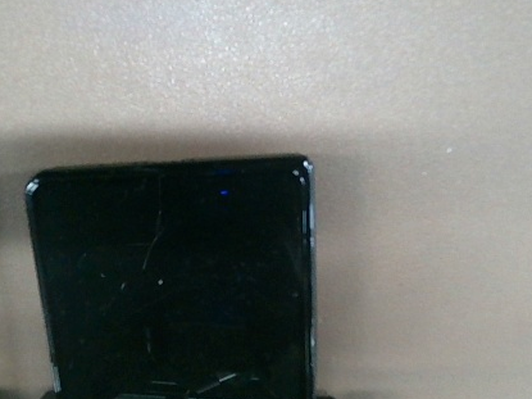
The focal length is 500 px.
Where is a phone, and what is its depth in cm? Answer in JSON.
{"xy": [174, 266], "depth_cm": 12.3}
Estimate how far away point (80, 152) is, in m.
0.134
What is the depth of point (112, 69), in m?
0.130
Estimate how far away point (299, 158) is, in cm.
11.8
